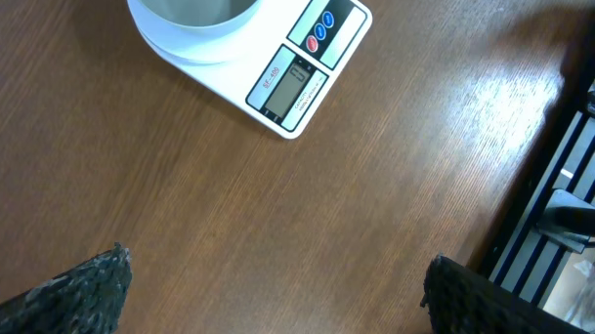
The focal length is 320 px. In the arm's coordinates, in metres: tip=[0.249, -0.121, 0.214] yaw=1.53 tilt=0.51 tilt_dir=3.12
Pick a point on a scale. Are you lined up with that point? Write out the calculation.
Scale: pixel (270, 64)
Spot straight below the gripper: (284, 204)
Gap right in the picture ≈ -0.014 m
Gap up in the picture ≈ 0.135 m
Picture right, in the arm's axes = (cos(yaw), sin(yaw)) = (cos(1.53), sin(1.53)) = (0.041, 0.999)
Picture up, in the arm's axes = (-sin(yaw), cos(yaw)) = (-0.999, 0.041)
Move = gap right × picture right + gap up × picture up = -0.014 × (0.041, 0.999) + 0.135 × (-0.999, 0.041) = (-0.135, -0.008) m
Goal = tip + move = (0.249, -0.121) + (-0.135, -0.008) = (0.114, -0.129) m
Length of the move = √((-0.135)² + (-0.008)²) = 0.135 m
Lined up (within 0.02 m)? 0.135 ≥ 0.02, so no
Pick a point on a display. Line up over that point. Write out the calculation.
Display: pixel (292, 84)
Spot straight below the gripper: (284, 204)
Gap right in the picture ≈ 0.007 m
Gap up in the picture ≈ 0.116 m
Picture right, in the arm's axes = (cos(yaw), sin(yaw)) = (cos(1.53), sin(1.53)) = (0.041, 0.999)
Picture up, in the arm's axes = (-sin(yaw), cos(yaw)) = (-0.999, 0.041)
Move = gap right × picture right + gap up × picture up = 0.007 × (0.041, 0.999) + 0.116 × (-0.999, 0.041) = (-0.116, 0.012) m
Goal = tip + move = (0.249, -0.121) + (-0.116, 0.012) = (0.133, -0.109) m
Length of the move = √((-0.116)² + 0.012²) = 0.117 m
Already lined up (within 0.02 m)? 0.117 ≥ 0.02, so no
